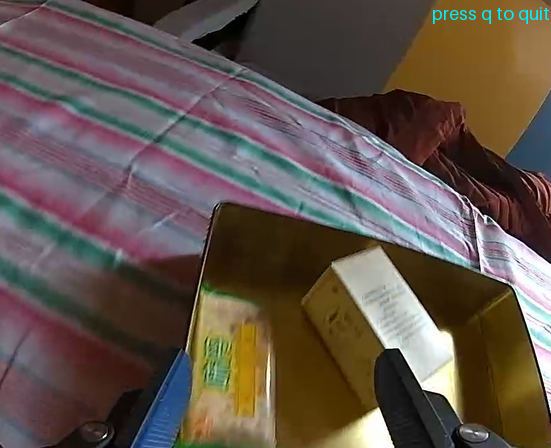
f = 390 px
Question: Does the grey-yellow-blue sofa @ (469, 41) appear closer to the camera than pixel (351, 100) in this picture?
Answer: no

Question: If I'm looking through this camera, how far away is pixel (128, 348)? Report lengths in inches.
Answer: 8.7

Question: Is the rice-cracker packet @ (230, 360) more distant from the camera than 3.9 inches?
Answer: yes

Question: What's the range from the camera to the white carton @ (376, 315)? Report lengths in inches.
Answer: 9.2

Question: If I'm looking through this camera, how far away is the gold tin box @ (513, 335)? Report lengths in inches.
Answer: 11.5

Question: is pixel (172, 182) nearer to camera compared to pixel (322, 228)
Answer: no

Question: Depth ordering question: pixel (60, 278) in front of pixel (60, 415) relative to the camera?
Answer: no

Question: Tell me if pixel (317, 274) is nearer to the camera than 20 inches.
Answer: yes

